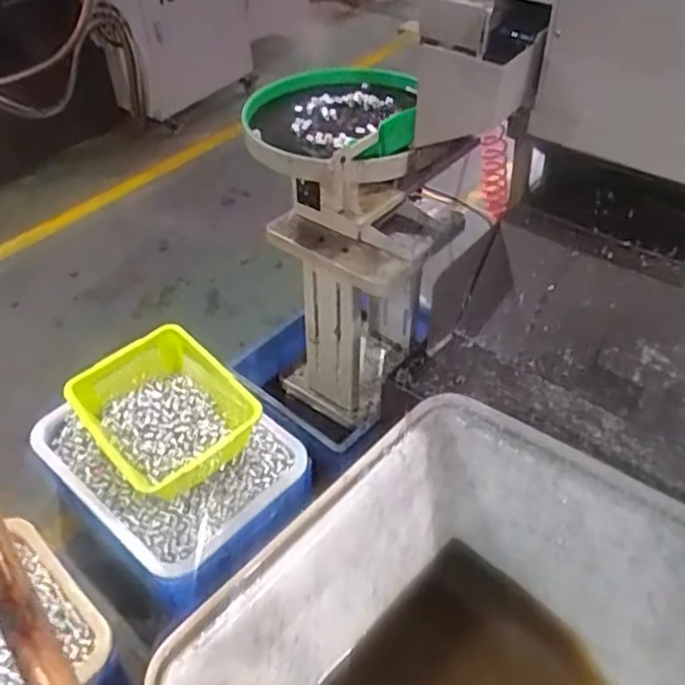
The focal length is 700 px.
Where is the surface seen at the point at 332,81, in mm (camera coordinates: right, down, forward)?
(-19, -510, 1349)

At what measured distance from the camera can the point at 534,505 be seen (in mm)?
1167

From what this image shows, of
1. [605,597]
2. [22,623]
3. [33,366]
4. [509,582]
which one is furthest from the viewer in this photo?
[33,366]

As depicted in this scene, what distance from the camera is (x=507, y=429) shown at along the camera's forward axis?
3.958ft

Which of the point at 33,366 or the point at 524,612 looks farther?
the point at 33,366

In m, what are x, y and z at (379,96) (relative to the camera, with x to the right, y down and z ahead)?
(0.068, -0.456, 1.282)

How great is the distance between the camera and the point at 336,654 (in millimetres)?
1208

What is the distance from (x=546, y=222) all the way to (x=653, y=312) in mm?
215

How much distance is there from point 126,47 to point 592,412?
1966mm

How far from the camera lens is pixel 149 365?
1.387 m

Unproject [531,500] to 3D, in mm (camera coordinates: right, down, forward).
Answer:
(313, 261, 1164)

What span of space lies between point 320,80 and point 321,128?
0.172 metres

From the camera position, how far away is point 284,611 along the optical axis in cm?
106.5

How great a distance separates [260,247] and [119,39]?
0.876 meters

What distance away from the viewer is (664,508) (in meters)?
1.054

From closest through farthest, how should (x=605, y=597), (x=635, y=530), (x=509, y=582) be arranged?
(x=635, y=530), (x=605, y=597), (x=509, y=582)

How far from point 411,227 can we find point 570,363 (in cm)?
44.2

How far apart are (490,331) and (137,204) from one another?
137.7cm

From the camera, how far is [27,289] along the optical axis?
74.08 inches

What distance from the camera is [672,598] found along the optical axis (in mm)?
1085

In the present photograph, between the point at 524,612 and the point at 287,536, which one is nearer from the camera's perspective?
the point at 287,536

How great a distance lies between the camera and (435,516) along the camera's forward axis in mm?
1281

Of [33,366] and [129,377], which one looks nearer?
[129,377]
